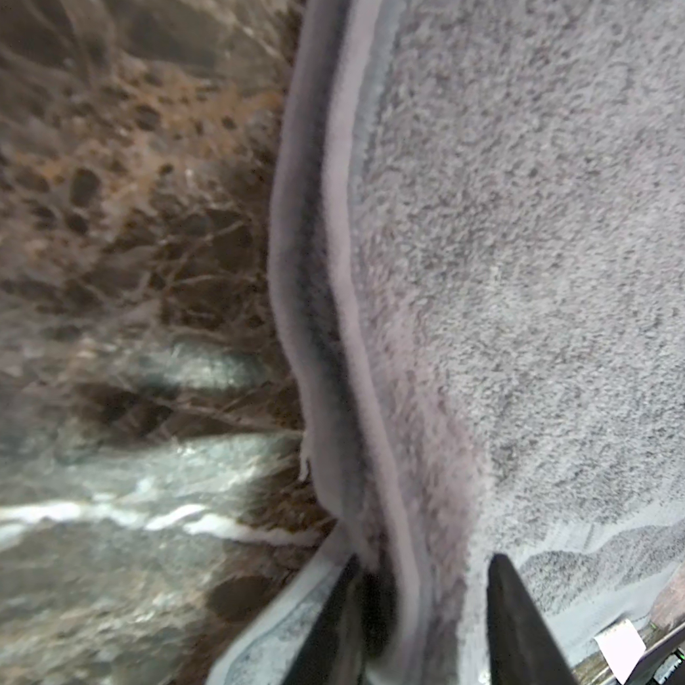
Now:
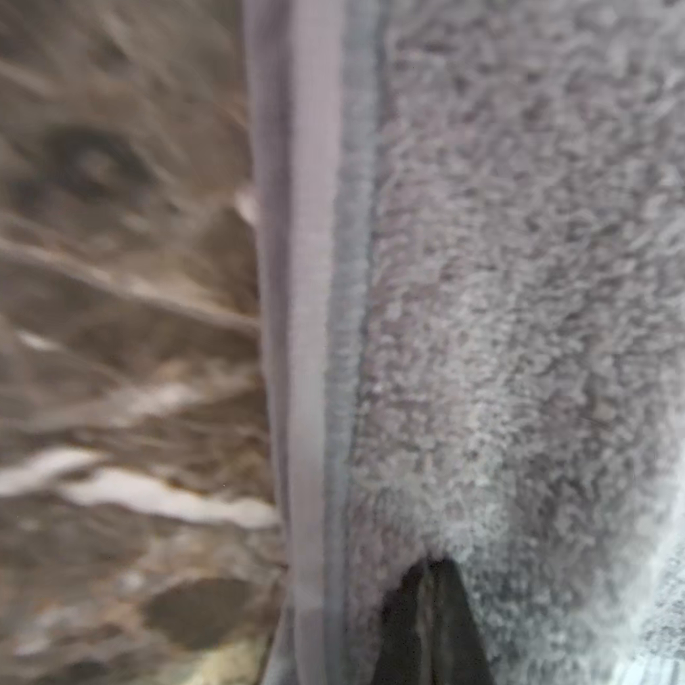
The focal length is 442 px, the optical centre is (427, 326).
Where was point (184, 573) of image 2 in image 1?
[228, 569]
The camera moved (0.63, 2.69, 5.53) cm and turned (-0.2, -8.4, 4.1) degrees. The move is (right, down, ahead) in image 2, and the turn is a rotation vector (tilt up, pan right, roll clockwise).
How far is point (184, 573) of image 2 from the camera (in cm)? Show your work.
Same point in image 1: (228, 569)
Lens distortion: small, but non-square pixels can throw off triangulation
Estimated depth ≈ 6.7 cm
